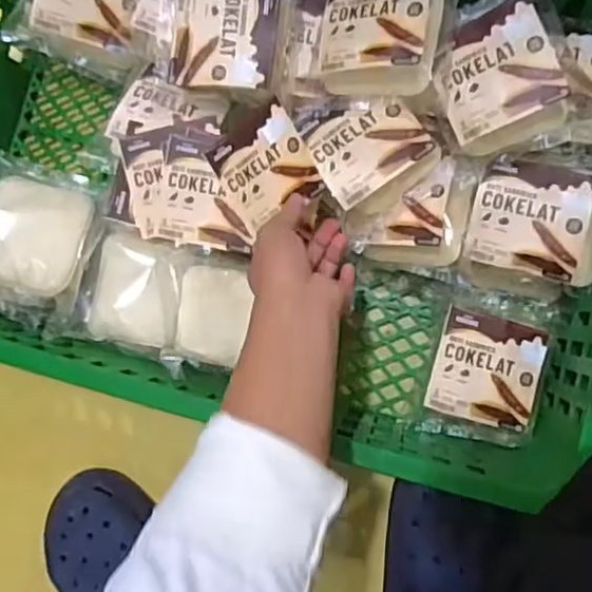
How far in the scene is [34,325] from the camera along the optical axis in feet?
2.055

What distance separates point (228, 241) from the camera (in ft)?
1.934

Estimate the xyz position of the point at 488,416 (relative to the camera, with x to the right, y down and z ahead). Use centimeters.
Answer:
(16.6, 10.0, 57.4)

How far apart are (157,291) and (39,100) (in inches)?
11.23

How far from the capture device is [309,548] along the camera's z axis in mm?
352

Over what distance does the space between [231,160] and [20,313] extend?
241mm

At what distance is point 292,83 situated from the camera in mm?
564

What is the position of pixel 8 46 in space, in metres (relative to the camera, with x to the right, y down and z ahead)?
(-0.284, -0.251, 0.666)

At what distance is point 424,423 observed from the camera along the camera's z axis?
0.598 m

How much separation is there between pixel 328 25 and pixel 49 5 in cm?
26.3

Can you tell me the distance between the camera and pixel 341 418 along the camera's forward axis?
0.642 meters

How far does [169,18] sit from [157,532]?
423 millimetres

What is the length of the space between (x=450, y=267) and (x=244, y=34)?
25.7 centimetres

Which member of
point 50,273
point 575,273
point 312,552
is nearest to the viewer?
point 312,552

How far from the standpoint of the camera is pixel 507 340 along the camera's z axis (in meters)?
0.570

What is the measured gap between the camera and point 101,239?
0.619m

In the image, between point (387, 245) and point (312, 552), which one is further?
point (387, 245)

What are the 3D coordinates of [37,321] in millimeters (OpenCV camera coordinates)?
(-232, 20, 625)

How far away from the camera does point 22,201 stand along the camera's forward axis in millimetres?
596

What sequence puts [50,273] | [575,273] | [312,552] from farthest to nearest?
[50,273]
[575,273]
[312,552]

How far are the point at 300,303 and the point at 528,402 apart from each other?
0.254 meters

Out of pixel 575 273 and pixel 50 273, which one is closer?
pixel 575 273
